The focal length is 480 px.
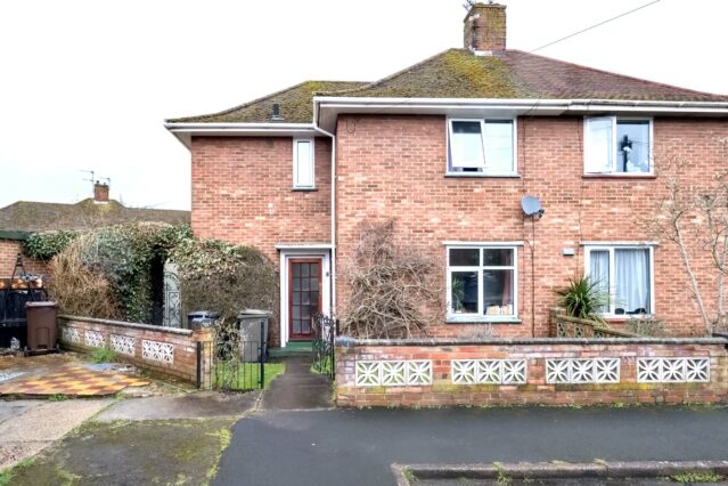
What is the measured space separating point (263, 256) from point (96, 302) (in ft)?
12.4

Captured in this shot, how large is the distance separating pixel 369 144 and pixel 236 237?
4.09 meters

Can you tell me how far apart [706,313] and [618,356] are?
5465mm

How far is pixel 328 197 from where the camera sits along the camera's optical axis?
1189 centimetres

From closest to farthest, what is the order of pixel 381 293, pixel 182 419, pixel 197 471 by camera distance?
pixel 197 471 < pixel 182 419 < pixel 381 293

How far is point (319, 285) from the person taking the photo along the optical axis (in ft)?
39.0

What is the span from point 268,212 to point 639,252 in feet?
27.8

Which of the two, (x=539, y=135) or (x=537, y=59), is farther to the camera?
(x=537, y=59)

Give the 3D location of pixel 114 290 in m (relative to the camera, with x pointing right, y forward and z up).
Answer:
(-5.78, 11.18, -1.10)

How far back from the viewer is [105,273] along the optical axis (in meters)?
10.9

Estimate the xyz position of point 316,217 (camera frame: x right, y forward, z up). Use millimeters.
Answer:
(-1174, 11836, 629)

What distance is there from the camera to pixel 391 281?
9.48 metres

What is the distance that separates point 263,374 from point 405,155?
208 inches

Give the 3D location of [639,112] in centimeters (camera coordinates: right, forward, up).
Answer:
(581, 1017, 275)

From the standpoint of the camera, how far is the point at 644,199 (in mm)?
10398

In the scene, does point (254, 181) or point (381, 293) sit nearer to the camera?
point (381, 293)

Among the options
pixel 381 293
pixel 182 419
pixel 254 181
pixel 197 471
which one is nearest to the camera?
pixel 197 471

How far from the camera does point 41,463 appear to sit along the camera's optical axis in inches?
184

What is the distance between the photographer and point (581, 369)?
6.38 meters

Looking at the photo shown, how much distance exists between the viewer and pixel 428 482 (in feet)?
14.8

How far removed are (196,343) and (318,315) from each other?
10.2ft

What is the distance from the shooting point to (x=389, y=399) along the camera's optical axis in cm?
625

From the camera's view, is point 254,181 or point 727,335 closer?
point 727,335
